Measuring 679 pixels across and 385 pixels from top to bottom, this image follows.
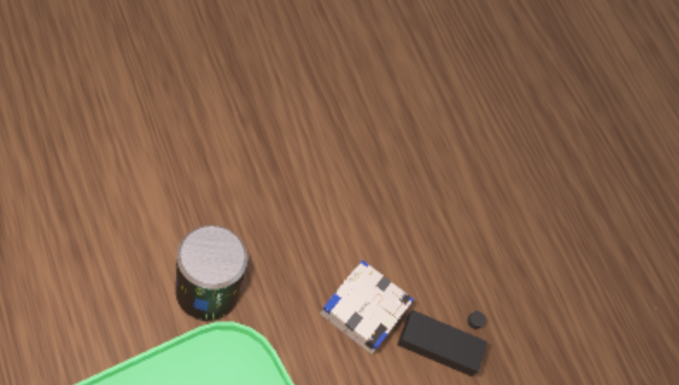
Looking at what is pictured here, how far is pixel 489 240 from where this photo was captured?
1.015m

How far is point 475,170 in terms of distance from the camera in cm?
106.4

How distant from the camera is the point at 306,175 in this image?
100.5 cm

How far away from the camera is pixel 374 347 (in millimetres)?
887

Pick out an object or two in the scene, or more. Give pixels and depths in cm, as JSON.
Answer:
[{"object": "box", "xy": [367, 306], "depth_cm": 90.3}, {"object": "can", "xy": [209, 271], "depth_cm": 79.6}, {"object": "block", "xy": [443, 342], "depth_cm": 90.6}]
